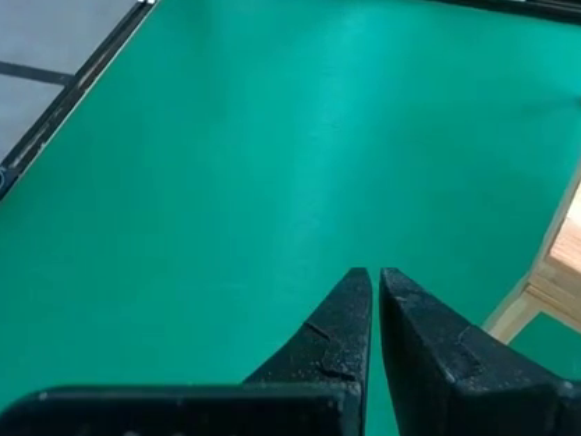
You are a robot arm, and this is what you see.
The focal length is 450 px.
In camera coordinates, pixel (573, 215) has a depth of 144mm.
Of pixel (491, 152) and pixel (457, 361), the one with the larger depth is pixel (491, 152).
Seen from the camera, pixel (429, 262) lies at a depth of 331mm.
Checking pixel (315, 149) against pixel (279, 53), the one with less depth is pixel (315, 149).
